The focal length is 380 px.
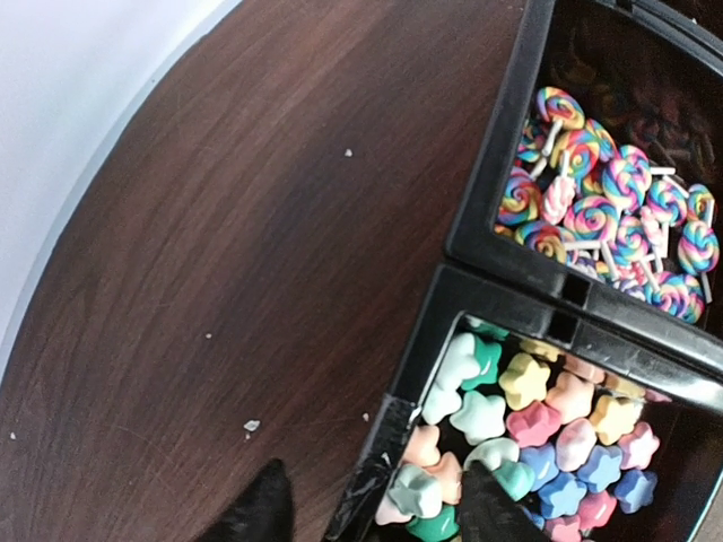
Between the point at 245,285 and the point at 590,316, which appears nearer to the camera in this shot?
the point at 590,316

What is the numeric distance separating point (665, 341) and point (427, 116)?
14.6 cm

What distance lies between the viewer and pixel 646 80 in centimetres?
11.8

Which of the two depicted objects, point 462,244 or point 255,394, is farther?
point 255,394

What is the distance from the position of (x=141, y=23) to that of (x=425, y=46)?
17.4 centimetres

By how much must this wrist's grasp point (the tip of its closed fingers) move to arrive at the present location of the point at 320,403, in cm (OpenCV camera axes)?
(-2.4, 0.2, 7.2)

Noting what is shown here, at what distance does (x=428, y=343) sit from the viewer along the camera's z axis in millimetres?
88

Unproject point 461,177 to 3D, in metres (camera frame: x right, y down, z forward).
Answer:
(0.042, -0.049, 0.171)

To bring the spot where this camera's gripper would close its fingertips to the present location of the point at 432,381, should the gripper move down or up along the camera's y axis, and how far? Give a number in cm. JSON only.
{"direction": "up", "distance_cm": 2.9}

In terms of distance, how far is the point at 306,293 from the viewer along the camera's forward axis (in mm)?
171

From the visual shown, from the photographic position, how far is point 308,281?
171mm

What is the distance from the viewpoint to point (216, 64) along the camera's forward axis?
0.623ft

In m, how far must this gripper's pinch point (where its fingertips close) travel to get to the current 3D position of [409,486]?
0.05

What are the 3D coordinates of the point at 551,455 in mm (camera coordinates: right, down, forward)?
(78, 75, 141)

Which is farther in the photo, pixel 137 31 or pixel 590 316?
pixel 137 31

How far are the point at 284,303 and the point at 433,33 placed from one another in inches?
6.59

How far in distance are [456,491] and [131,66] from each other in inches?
11.74

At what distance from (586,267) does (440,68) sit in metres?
0.12

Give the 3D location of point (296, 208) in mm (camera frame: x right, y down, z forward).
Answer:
(-35, -35, 176)

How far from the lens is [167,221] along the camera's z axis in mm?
181

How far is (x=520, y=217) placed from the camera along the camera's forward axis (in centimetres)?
15.3

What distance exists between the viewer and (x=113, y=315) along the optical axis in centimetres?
17.9

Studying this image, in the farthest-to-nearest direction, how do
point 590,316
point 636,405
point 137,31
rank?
point 137,31, point 636,405, point 590,316

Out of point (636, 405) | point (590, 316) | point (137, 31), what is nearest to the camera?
point (590, 316)

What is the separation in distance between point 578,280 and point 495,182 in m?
0.03

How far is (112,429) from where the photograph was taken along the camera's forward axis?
17.3cm

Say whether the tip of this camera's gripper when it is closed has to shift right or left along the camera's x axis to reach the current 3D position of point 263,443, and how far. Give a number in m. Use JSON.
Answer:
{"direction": "left", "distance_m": 0.052}
